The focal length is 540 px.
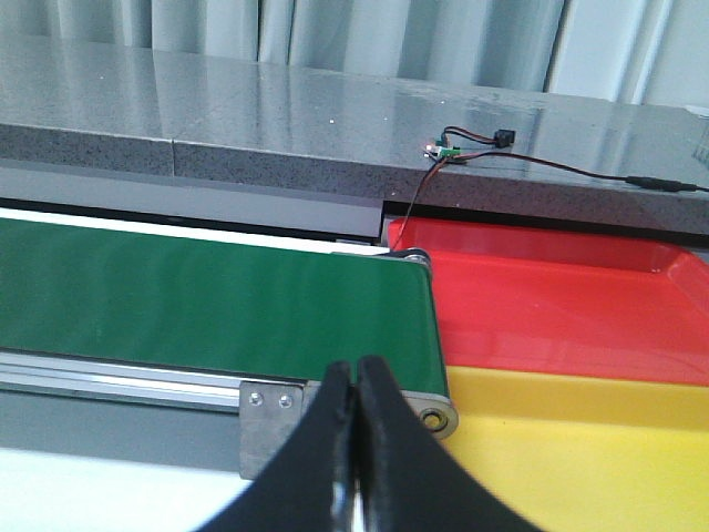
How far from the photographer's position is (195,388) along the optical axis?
28.7 centimetres

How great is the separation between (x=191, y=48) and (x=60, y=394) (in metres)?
0.97

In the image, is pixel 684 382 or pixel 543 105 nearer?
pixel 684 382

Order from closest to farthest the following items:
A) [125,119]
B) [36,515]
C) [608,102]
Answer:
[36,515], [125,119], [608,102]

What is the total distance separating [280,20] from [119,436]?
2.998 ft

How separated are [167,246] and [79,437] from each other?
0.14 m

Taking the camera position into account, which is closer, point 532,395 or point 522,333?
point 532,395

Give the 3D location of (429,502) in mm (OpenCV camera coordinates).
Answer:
(9, 30, 65)

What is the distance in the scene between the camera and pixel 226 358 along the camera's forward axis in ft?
0.97

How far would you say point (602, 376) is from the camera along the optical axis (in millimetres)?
373

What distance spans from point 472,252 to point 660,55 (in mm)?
767

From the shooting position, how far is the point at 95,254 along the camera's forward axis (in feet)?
1.26

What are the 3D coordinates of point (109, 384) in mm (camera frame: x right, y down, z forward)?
(-126, 68, 286)

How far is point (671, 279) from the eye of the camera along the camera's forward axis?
1.916 ft

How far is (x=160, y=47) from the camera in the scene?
43.02 inches

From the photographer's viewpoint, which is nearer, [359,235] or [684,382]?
[684,382]

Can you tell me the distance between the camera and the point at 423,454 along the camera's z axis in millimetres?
77

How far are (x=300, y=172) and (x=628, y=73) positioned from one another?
84.2 cm

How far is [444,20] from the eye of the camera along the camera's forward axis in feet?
3.62

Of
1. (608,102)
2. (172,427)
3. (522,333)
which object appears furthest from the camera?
(608,102)

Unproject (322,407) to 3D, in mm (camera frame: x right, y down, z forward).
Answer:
(-5, 26, 91)

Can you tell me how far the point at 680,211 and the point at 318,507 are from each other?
0.60 metres

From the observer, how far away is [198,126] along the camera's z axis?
0.61 meters
